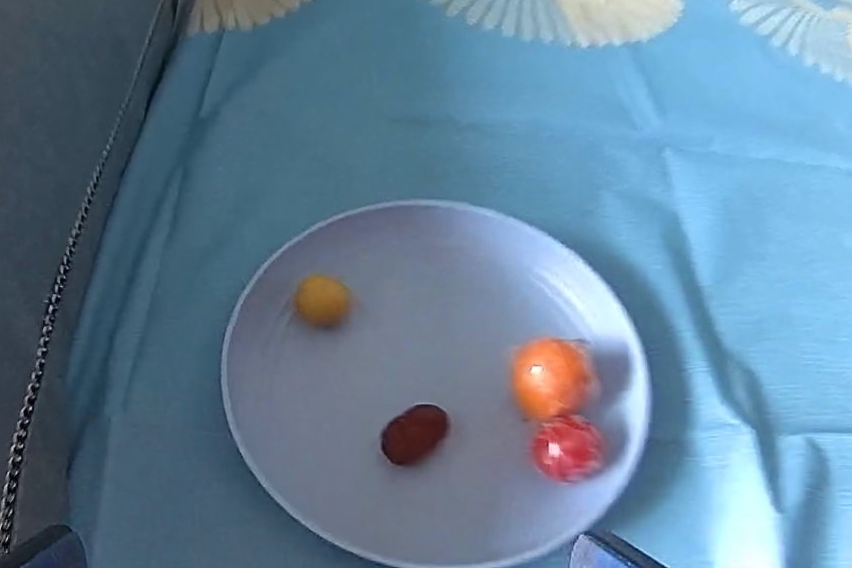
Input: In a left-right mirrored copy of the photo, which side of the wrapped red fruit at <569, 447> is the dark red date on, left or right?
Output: right
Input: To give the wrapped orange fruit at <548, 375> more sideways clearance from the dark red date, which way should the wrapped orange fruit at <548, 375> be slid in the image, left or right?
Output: right
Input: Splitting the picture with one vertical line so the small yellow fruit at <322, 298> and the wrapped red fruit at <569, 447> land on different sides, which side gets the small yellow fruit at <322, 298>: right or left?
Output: left
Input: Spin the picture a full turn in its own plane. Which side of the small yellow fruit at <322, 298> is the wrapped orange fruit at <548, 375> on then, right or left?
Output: right
